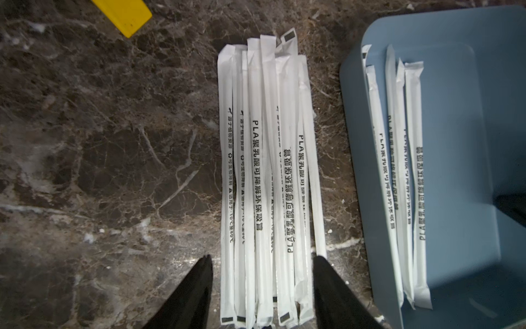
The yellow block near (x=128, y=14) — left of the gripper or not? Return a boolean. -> true
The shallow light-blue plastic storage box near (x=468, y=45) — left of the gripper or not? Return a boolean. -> false
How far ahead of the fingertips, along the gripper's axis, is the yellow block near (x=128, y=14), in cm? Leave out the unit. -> 12.1
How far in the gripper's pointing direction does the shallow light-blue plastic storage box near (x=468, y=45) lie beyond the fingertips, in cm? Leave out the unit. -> 17.0
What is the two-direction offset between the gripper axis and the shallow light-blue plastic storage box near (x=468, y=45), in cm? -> 23.1 to the right, then 10.2 up
